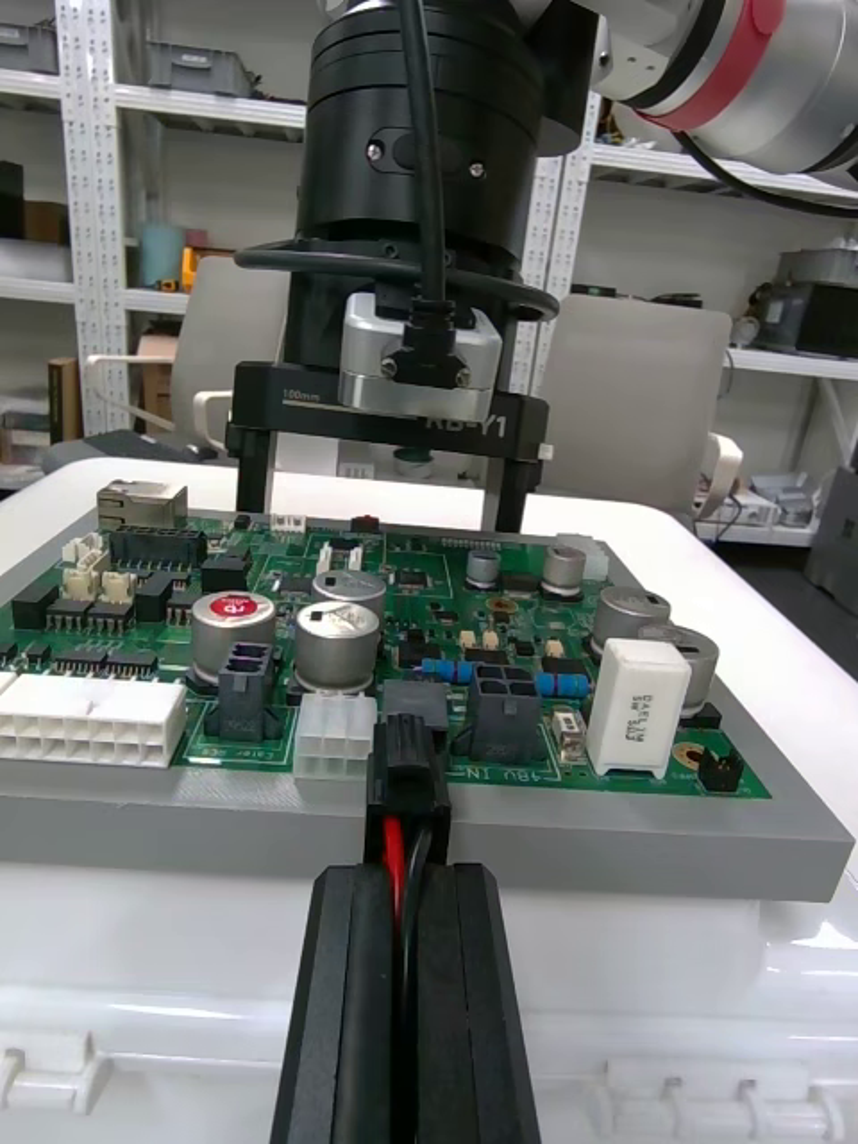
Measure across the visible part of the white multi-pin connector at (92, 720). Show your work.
Physical size: about 1.6 cm
Endpoints: (90, 764), (95, 678)
Size in pixels = sqrt((95 - 90)^2 + (764 - 678)^2) = 86 px
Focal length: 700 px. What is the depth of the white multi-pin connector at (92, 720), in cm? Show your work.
Depth = focal length * physical size / size in pixels = 700 * 1.6 / 86 = 13.0 cm
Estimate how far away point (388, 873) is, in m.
0.104
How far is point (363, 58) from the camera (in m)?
0.231
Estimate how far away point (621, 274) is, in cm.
292.5
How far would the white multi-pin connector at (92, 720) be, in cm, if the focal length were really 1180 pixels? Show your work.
Depth = focal length * physical size / size in pixels = 1180 * 1.6 / 86 = 22.0 cm
